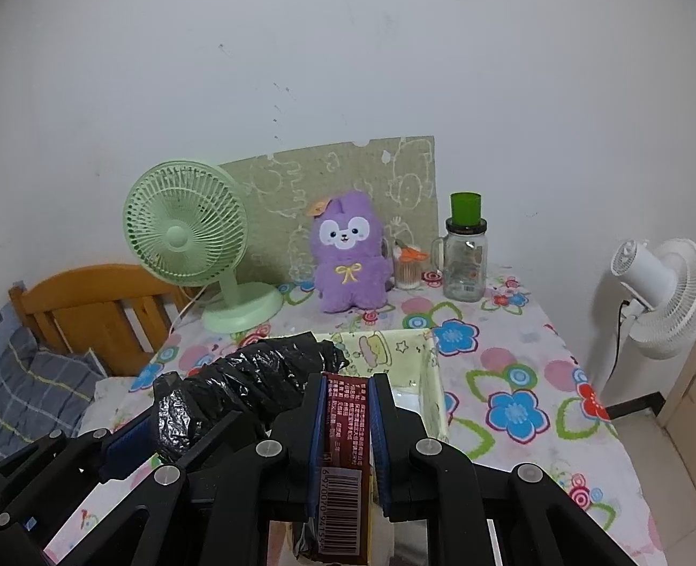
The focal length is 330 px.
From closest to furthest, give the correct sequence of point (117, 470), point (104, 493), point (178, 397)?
1. point (117, 470)
2. point (178, 397)
3. point (104, 493)

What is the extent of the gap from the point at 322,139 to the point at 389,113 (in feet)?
0.451

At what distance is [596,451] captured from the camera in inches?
9.92

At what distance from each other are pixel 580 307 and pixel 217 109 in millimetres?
975

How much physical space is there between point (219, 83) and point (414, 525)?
0.760 meters

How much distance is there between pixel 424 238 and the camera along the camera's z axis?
670 millimetres

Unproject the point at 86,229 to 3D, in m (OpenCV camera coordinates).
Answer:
(-0.712, -0.159, 0.685)

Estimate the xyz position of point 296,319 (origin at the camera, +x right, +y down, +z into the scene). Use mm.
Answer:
(-93, 65, 590)

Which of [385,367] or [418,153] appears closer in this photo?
[385,367]

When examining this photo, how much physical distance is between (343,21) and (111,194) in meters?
0.655

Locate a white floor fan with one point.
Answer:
[664, 292]

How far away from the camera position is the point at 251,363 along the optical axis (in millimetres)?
146

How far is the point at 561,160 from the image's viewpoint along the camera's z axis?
55.9 cm

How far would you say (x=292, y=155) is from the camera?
60.8 cm

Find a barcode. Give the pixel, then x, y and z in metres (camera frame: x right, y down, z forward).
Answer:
[340, 512], at (-0.002, 0.072, 0.086)

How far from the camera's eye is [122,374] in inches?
34.83

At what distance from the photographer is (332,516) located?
8.4 centimetres

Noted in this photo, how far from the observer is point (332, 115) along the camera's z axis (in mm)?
569

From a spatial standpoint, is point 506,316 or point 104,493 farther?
point 506,316
